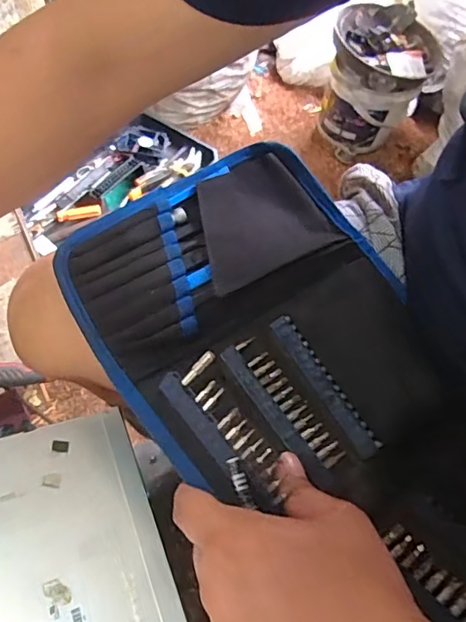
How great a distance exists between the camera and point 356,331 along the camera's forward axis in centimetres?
37.6

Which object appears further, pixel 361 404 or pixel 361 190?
pixel 361 190

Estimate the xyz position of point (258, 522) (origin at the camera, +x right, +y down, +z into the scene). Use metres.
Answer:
(0.007, 0.093, 0.249)

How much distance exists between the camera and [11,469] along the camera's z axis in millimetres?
343

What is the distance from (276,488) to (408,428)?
0.115 m

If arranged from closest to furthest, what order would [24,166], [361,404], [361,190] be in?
[24,166] < [361,404] < [361,190]

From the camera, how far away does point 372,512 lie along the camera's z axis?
335 mm

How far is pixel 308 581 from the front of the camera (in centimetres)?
22.4

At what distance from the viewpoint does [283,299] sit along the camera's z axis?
1.224 ft

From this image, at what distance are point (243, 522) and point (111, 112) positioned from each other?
0.224 m

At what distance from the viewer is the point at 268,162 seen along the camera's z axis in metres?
0.390

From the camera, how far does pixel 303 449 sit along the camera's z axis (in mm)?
330

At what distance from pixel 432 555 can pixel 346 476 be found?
56 mm

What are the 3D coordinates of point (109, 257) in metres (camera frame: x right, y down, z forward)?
(-0.090, -0.041, 0.338)

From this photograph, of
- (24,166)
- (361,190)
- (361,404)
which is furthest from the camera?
(361,190)

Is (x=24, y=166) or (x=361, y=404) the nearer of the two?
(x=24, y=166)

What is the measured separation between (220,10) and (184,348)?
0.694 ft

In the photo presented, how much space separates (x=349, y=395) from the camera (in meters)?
0.364

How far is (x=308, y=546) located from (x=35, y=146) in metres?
0.241

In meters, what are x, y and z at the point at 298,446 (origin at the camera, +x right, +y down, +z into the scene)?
(0.034, 0.078, 0.331)

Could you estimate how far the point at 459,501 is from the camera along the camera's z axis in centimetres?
33.8

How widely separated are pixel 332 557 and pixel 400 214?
0.278 meters
